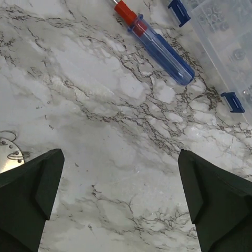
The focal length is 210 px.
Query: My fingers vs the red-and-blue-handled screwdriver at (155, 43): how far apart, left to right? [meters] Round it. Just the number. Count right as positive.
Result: +0.04
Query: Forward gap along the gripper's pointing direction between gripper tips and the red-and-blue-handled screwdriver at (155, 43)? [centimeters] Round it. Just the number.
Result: 14
